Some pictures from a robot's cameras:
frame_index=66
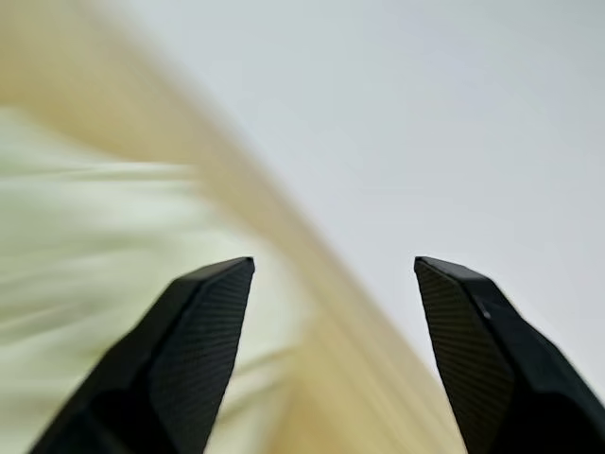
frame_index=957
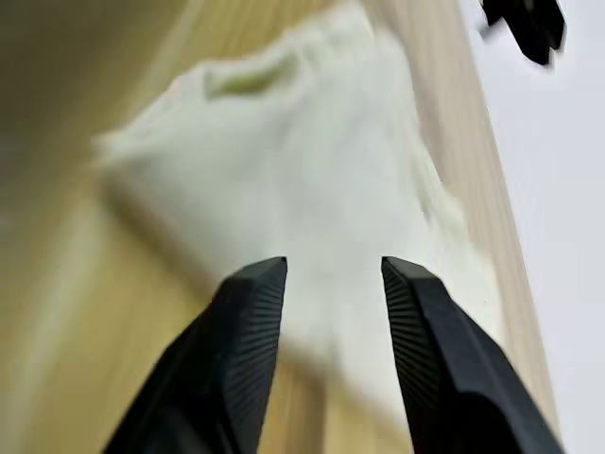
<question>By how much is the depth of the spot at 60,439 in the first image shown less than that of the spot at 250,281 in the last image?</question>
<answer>28 mm</answer>
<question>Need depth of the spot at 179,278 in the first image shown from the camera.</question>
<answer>~73 mm</answer>
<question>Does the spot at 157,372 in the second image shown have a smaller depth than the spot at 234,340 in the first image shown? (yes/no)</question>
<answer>yes</answer>
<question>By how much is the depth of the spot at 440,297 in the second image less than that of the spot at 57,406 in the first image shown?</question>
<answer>94 mm</answer>
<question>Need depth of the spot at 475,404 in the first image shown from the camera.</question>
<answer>~64 mm</answer>
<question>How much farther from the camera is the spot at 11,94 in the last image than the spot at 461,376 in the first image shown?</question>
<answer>49 mm</answer>
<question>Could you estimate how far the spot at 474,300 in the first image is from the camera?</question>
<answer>~65 mm</answer>
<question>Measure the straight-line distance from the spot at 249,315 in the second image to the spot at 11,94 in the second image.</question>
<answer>~147 mm</answer>
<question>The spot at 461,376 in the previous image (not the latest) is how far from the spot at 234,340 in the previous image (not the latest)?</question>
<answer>~62 mm</answer>
